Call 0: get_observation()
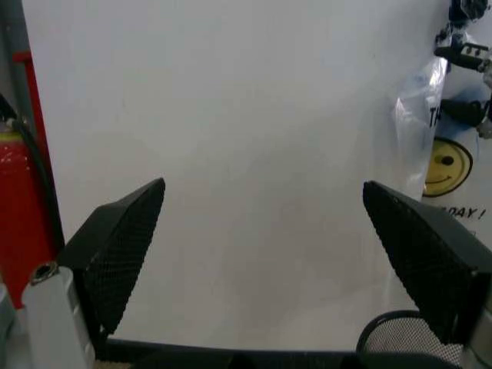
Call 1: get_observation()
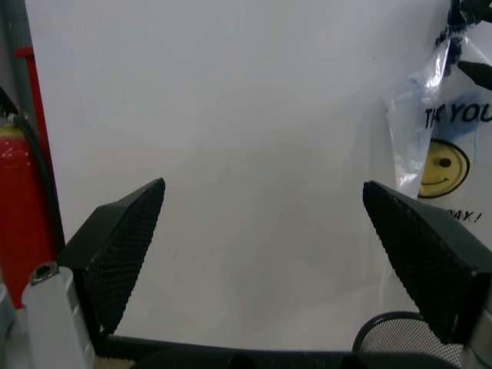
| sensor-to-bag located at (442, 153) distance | 46.4cm |
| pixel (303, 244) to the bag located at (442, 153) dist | 29.3cm |
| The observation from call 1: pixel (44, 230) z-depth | 58.5cm |
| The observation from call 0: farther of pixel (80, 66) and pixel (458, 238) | pixel (80, 66) |
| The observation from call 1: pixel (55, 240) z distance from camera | 60.5cm |
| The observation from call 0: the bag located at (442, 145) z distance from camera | 46.0cm |
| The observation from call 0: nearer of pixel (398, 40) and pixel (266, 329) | pixel (398, 40) |
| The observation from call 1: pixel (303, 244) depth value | 53.8cm |
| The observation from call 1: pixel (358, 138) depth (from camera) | 48.3cm |
